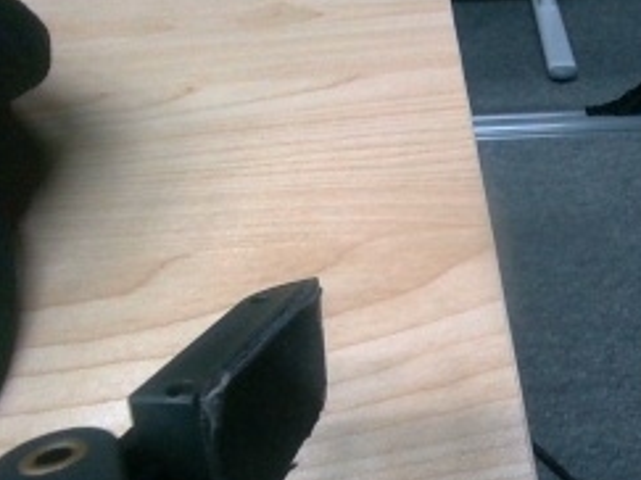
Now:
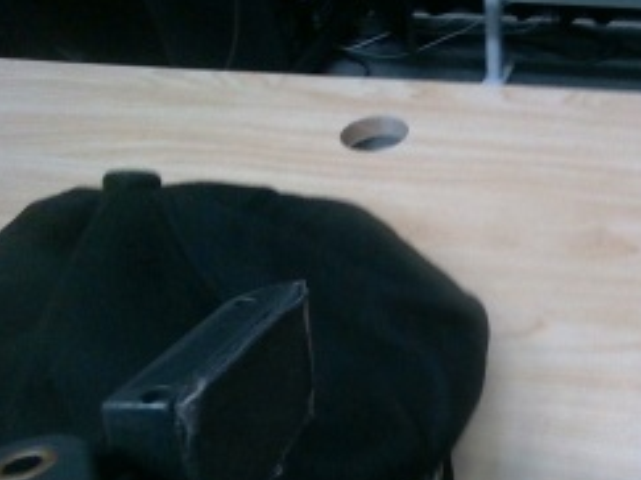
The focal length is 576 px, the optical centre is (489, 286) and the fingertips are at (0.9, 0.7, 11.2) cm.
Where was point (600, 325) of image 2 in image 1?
[266, 79]
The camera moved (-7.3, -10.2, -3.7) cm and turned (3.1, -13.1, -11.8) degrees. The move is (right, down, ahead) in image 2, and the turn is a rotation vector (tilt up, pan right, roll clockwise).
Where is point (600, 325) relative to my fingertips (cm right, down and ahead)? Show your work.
Match in image 1: (266, 79)
Lens distortion: small
Without the rotation = (266, 79) rotated by (-3.1, 13.1, 11.8) degrees = (449, 98)
Disparity in y = 98 - 325 = -227 px
Pixels from centre = 98 - 286 = -188 px
Depth = (focal length * move down - pixels from centre * move ahead) / disparity = (576 * (-10.2) - (-188) * (-3.7)) / (-227) = (-5875.2 - 695.6) / (-227) = -6570.8 / (-227) = 28.9 cm
Right of the camera = (x - centre x) * depth / focal length = (600 - 489) * 28.9 / 576 = 5.6 cm
Down from the camera = (y - centre y) * depth / focal length = (325 - 286) * 28.9 / 576 = 2.0 cm
From the fingertips = (right, down, depth) - fingertips = (5.6, 2.0, 28.9) - (0.9, 0.7, 11.2) = (4.7, 1.3, 17.7) cm
Between the fingers? no
